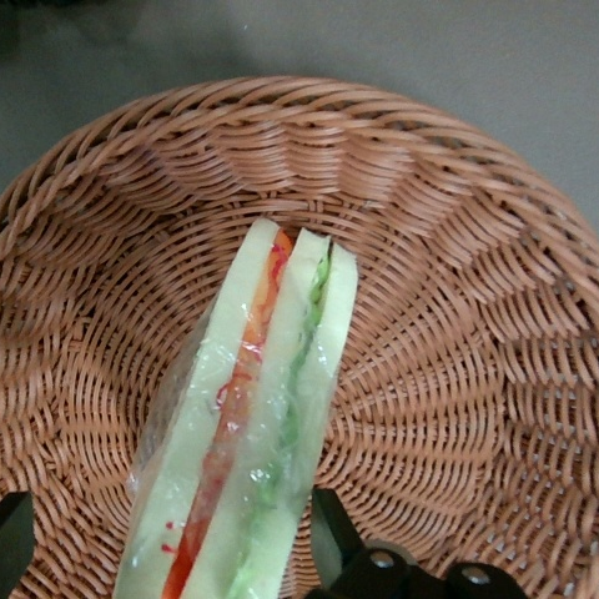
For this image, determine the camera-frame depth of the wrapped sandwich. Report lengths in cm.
approx. 16.0cm
